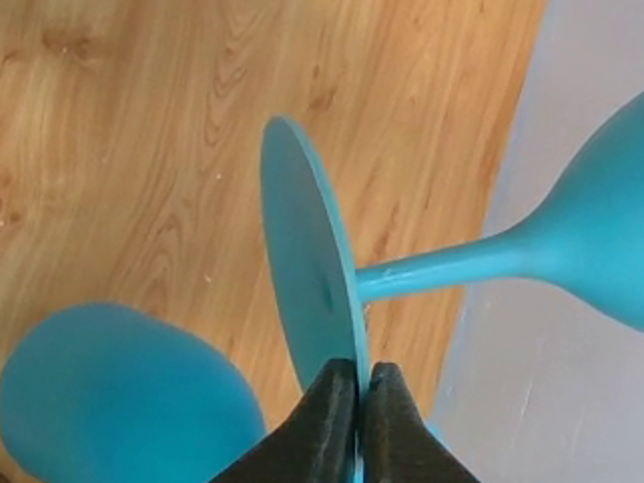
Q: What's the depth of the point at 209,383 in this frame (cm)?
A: 28.7 centimetres.
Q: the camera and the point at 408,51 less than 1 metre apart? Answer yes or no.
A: Yes.
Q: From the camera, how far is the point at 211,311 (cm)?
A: 50.9 centimetres.
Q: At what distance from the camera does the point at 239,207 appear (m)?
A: 0.510 metres.
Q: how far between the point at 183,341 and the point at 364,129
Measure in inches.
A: 12.1 inches.
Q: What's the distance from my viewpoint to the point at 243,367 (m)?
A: 0.538 metres.
